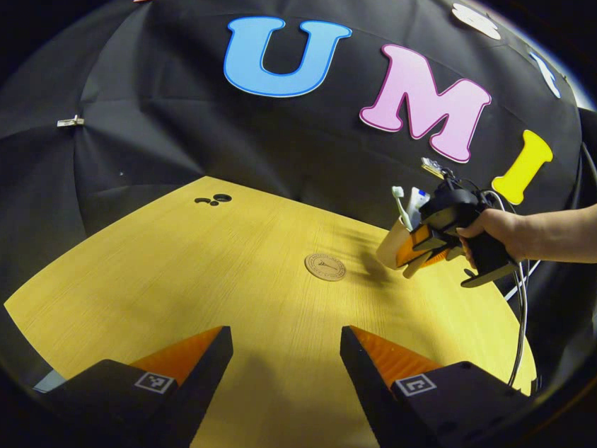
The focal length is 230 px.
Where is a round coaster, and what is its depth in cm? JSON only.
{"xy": [325, 267], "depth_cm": 45.7}
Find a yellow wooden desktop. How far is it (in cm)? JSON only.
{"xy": [233, 282], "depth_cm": 35.1}
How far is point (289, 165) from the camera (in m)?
0.624
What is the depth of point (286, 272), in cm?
41.2
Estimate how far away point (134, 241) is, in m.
0.350
